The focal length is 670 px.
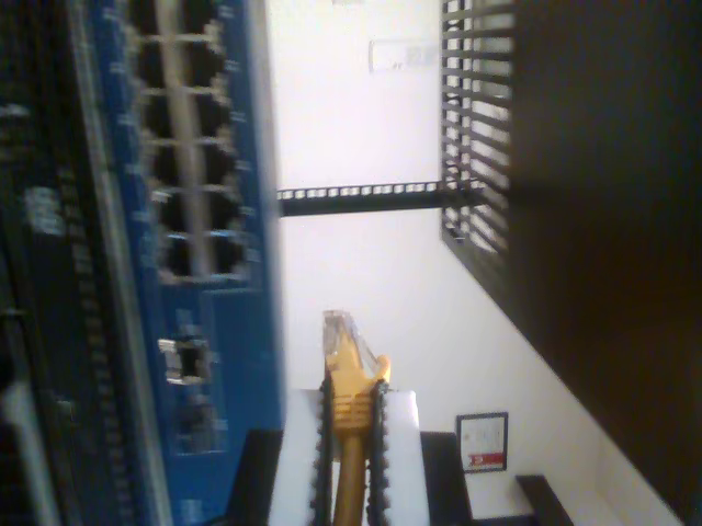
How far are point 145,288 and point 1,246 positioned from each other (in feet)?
0.135

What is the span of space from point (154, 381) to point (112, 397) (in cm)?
1.4

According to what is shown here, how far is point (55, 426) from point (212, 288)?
0.207ft

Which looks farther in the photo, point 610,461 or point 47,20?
point 610,461

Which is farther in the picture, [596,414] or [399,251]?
[399,251]

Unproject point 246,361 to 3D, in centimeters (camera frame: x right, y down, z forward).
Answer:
(-3.7, 3.3, 22.1)

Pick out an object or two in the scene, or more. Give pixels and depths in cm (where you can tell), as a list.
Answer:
- clear plug (337, 328)
- blue switch (181, 197): 20.3 cm
- cable (348, 382)

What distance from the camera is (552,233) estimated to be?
1.252ft

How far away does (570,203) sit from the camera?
1.153 feet

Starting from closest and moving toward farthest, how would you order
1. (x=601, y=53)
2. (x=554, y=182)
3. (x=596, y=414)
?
1. (x=601, y=53)
2. (x=596, y=414)
3. (x=554, y=182)

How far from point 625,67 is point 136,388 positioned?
0.760 feet

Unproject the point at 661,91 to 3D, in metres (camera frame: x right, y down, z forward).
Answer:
(0.117, -0.065, 0.260)

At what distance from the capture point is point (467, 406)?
4.226 metres

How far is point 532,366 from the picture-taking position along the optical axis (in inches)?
164.06

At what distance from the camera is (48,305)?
0.196m

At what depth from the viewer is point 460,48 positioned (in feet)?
1.827

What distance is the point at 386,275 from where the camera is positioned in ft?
12.479

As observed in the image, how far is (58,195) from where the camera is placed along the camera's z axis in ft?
0.614
